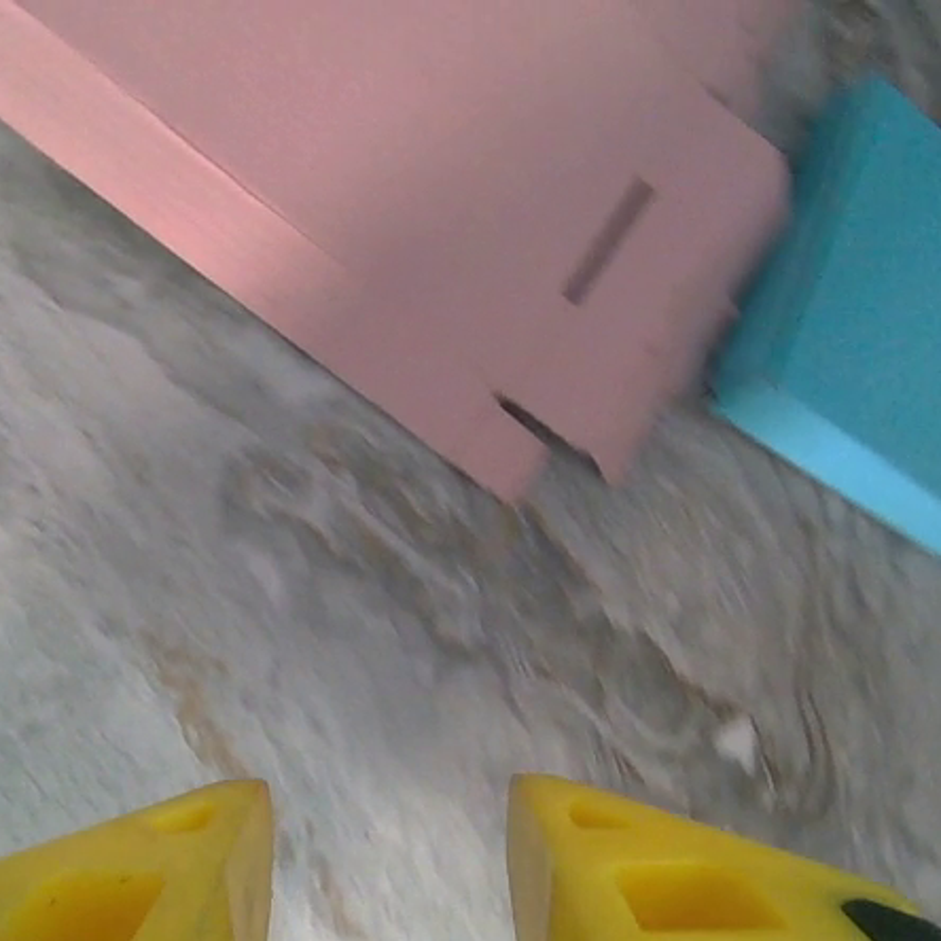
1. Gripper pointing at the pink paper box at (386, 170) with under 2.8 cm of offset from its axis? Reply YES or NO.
NO
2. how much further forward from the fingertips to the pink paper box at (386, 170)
About 0.22 m
